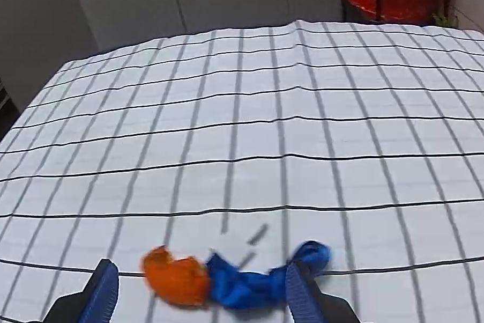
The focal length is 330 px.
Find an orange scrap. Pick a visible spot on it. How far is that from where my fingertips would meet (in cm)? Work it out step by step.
Where the fingertips would meet: at (204, 281), depth ≈ 12.9 cm
Orange scrap: at (176, 281), depth ≈ 16.9 cm
Forward = object depth − fingertip depth = 16.9 − 12.9 = 4.0 cm
Right of the fingertips ≈ -1.5 cm
Down from the fingertips ≈ 1.1 cm
Total distance = √(forward² + right² + down²) = √(4.0² + (-1.5)² + 1.1²) = 4.4 cm
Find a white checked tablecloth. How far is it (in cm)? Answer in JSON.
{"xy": [307, 146], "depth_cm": 24.1}
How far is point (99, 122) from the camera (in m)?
0.330
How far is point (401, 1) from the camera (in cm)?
52.3
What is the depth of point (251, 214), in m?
0.209
